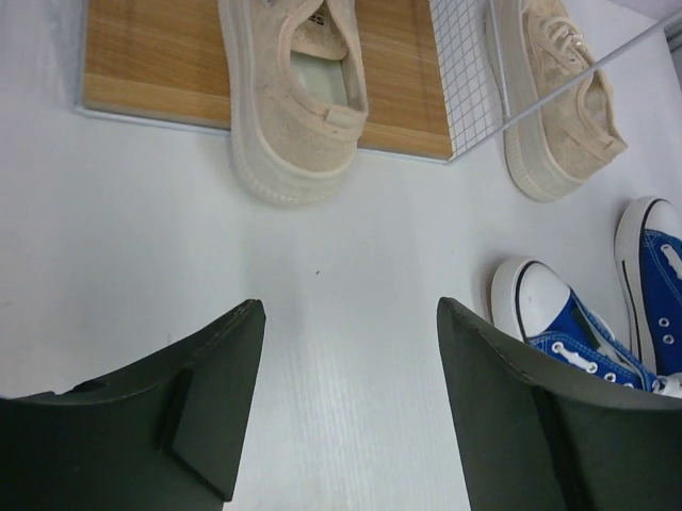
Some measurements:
### quick check: the point at (377, 139) or the point at (348, 402) closer to cam? Answer in a sentence.
Of the point at (377, 139) and the point at (348, 402), the lower depth value goes to the point at (348, 402).

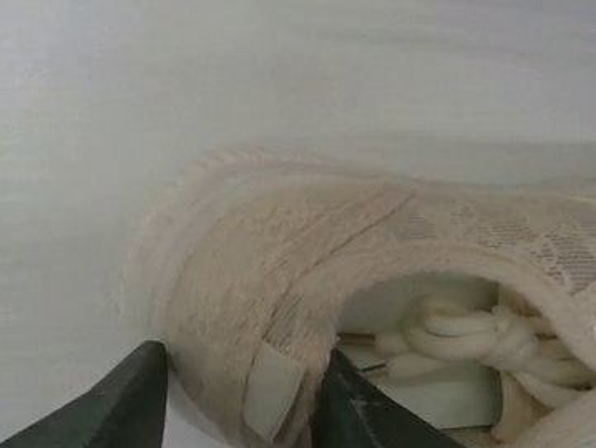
### quick check: the point at (417, 203) or the point at (15, 266) closer to cam? Answer in a sentence.
Of the point at (417, 203) and the point at (15, 266), the lower depth value goes to the point at (417, 203).

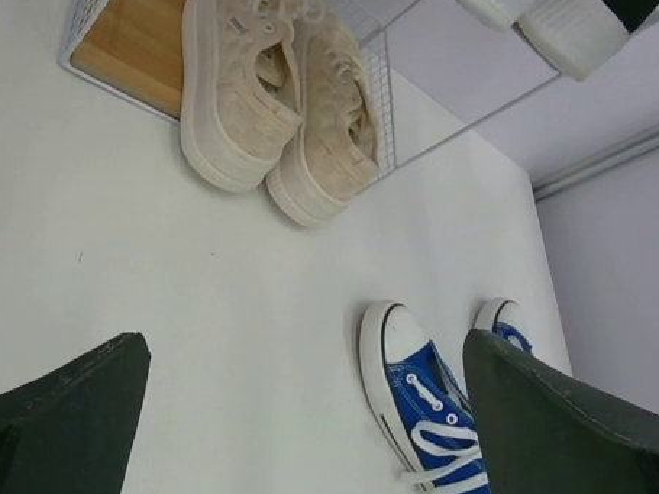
### quick check: the point at (284, 446) or the point at (607, 444) closer to cam? Answer in a sentence.
Of the point at (284, 446) and the point at (607, 444), the lower depth value goes to the point at (607, 444).

